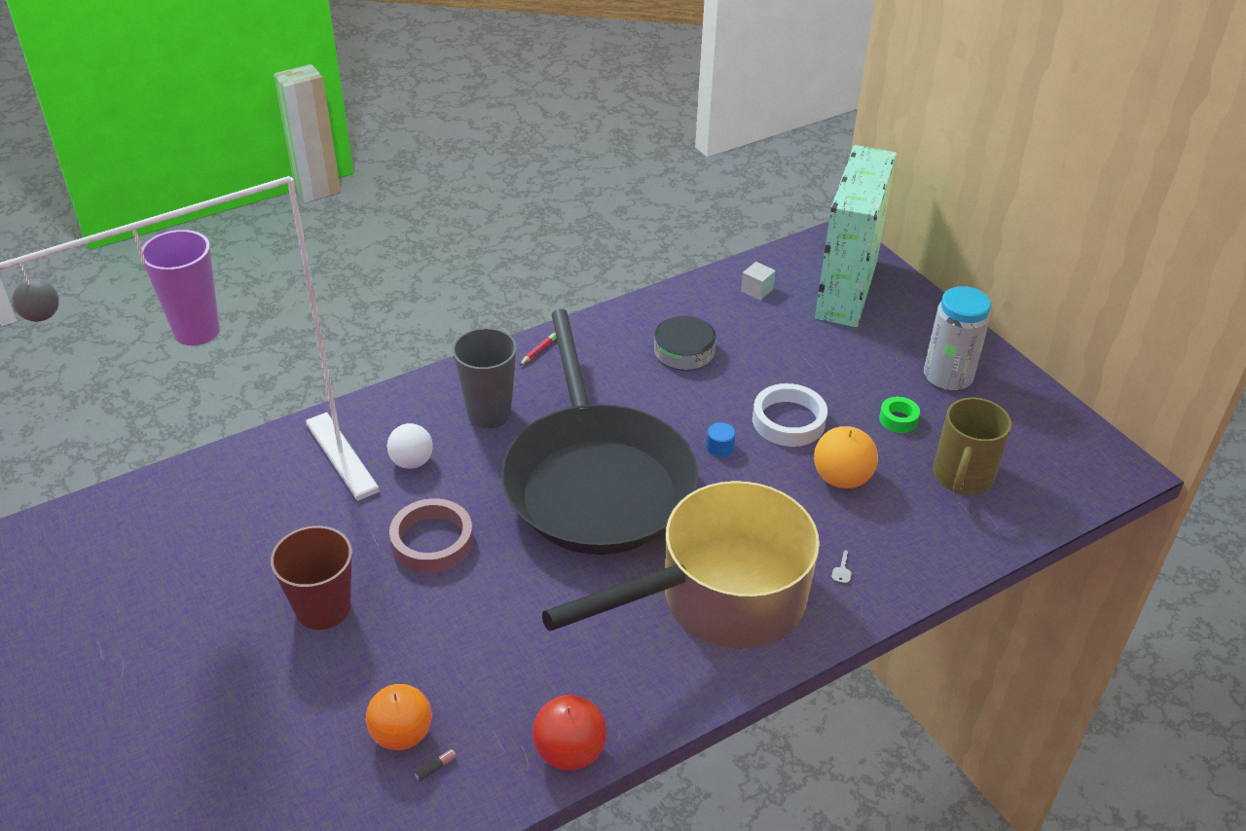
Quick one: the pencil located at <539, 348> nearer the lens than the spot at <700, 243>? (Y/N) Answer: Y
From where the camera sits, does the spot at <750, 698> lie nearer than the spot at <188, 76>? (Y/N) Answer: Y
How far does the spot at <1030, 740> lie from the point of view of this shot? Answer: ~2.13 metres
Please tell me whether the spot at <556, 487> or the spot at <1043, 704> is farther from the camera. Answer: the spot at <1043, 704>
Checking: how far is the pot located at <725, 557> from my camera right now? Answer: ~1.53 metres
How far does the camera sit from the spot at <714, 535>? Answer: ~1.55 metres
